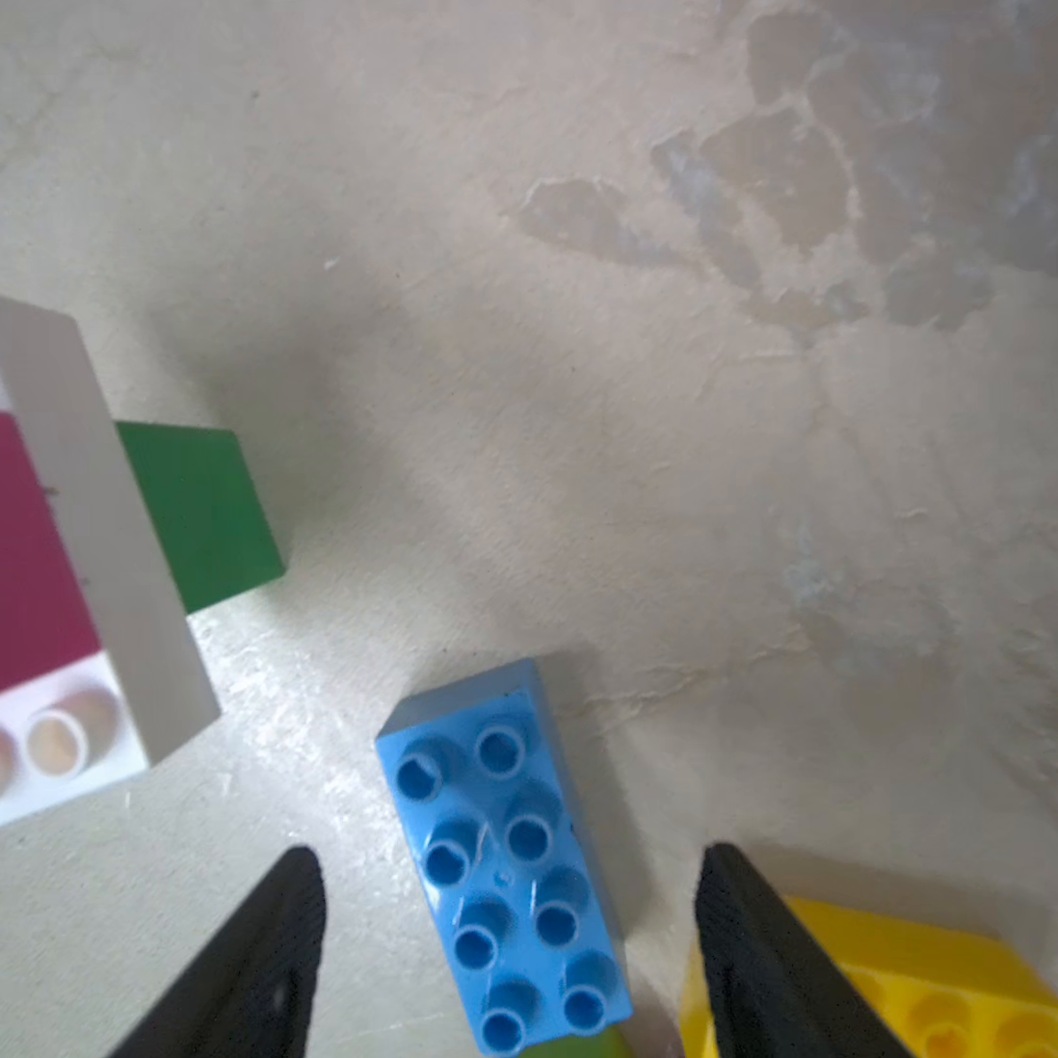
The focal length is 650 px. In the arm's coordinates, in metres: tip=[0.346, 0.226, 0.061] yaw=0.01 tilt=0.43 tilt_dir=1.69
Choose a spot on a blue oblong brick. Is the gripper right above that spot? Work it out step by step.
Blue oblong brick: at (502, 859)
Spot straight below the gripper: (521, 805)
Gap right in the picture ≈ -0.003 m
Gap up in the picture ≈ -0.012 m
Picture right, in the arm's axes = (cos(yaw), sin(yaw)) = (cos(0.01), sin(0.01)) = (1.000, 0.010)
Picture up, in the arm's axes = (-sin(yaw), cos(yaw)) = (-0.010, 1.000)
Move = gap right · picture right + gap up · picture up = -0.003 · (1.000, 0.010) + (-0.012) · (-0.010, 1.000) = (-0.003, -0.012) m
New position = tip + move = (0.346, 0.226) + (-0.003, -0.012) = (0.343, 0.214) m
Distance to move = √((-0.003)² + (-0.012)²) = 0.012 m
Lined up (within 0.02 m)? 0.012 < 0.02, so yes
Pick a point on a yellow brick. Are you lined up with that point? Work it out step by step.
Yellow brick: at (936, 981)
Spot straight below the gripper: (521, 805)
Gap right in the picture ≈ 0.079 m
Gap up in the picture ≈ -0.030 m
Picture right, in the arm's axes = (cos(yaw), sin(yaw)) = (cos(0.01), sin(0.01)) = (1.000, 0.010)
Picture up, in the arm's axes = (-sin(yaw), cos(yaw)) = (-0.010, 1.000)
Move = gap right · picture right + gap up · picture up = 0.079 · (1.000, 0.010) + (-0.030) · (-0.010, 1.000) = (0.079, -0.029) m
New position = tip + move = (0.346, 0.226) + (0.079, -0.029) = (0.425, 0.197) m
Distance to move = √(0.079² + (-0.029)²) = 0.084 m
Lined up (within 0.02 m)? 0.084 ≥ 0.02, so no
